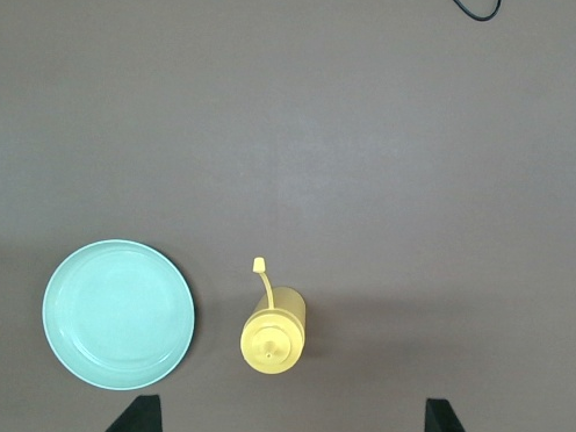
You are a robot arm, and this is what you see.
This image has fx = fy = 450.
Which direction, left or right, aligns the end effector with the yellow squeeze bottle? Left
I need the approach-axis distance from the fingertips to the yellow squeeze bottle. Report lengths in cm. 26.6 cm
